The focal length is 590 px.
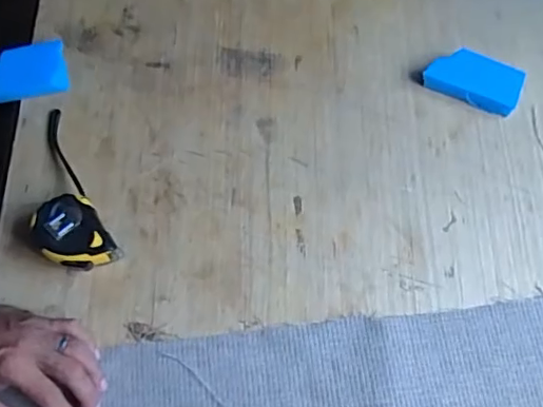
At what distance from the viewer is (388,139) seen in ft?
2.322

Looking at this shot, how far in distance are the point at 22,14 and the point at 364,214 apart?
132.5cm

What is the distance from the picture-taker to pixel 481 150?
0.697 meters

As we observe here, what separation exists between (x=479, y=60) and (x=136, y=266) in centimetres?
47.0

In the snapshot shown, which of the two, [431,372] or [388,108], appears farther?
[388,108]

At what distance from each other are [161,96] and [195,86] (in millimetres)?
43

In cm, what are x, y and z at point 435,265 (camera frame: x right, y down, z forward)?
(18.1, 6.8, 64.7)

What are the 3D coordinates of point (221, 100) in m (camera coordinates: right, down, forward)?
(-0.061, -0.126, 0.720)

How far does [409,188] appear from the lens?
682 millimetres

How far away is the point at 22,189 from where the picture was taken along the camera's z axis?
2.179 feet

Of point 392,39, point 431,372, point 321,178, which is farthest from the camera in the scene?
point 392,39

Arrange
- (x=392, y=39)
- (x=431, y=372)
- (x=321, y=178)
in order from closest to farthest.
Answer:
(x=431, y=372) → (x=321, y=178) → (x=392, y=39)

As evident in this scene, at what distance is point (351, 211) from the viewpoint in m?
0.671

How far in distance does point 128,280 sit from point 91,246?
0.056 m

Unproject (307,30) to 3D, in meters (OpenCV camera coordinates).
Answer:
(0.047, -0.228, 0.768)

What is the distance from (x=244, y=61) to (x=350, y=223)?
0.247 m

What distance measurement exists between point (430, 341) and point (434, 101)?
292 millimetres

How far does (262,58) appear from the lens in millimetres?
739

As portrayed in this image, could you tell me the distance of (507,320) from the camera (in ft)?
2.056

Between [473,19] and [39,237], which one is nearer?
[39,237]

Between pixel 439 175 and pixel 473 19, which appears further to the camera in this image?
pixel 473 19

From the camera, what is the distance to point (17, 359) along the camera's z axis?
54.4 centimetres

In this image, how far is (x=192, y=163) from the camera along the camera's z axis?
2.229 feet
